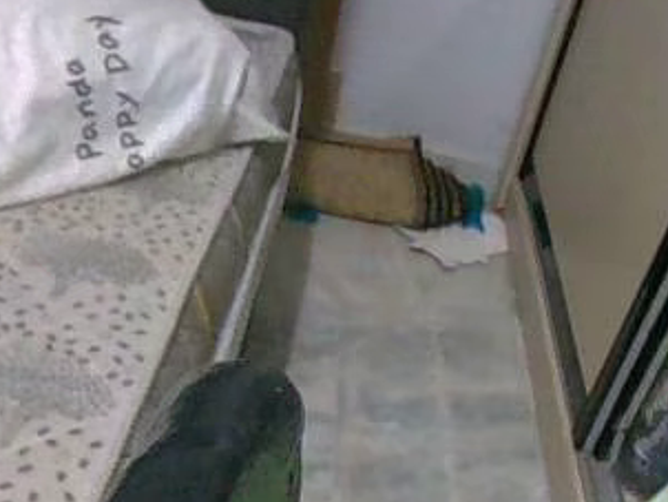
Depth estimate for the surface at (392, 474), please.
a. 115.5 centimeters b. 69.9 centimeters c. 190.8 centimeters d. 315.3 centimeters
a.
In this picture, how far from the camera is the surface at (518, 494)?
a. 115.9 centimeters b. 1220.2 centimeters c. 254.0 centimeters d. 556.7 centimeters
a.
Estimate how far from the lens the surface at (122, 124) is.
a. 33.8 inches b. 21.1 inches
a.
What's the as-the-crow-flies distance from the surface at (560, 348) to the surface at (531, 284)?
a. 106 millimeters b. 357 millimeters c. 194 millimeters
c.
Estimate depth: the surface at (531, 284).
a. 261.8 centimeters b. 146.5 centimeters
b.
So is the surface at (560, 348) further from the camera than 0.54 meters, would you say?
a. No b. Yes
b.
